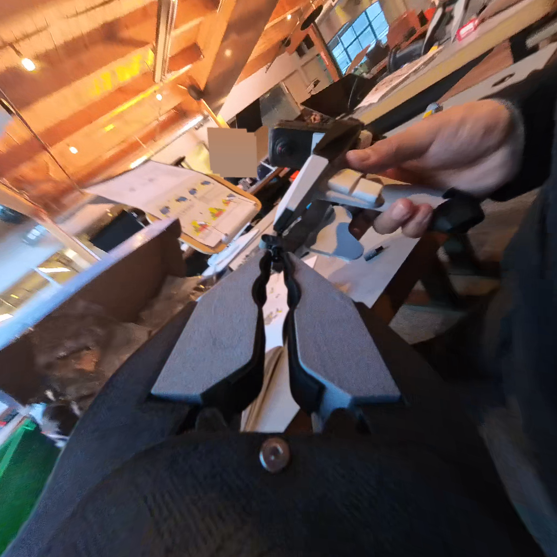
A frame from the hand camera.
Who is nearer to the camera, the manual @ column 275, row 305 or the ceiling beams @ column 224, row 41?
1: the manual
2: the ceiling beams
1: the manual
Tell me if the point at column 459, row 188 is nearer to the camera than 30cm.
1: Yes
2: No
1: Yes
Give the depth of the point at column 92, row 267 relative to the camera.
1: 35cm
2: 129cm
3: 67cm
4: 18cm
1: 35cm
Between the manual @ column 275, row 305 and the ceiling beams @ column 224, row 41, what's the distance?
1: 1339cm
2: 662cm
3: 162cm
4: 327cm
2: 662cm
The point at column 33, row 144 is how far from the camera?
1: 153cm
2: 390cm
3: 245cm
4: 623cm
2: 390cm
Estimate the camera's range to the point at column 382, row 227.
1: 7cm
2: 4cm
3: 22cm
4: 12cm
3: 22cm
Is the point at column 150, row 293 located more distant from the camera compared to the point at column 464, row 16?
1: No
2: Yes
1: No
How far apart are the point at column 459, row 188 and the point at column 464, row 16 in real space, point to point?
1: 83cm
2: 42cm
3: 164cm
1: 83cm
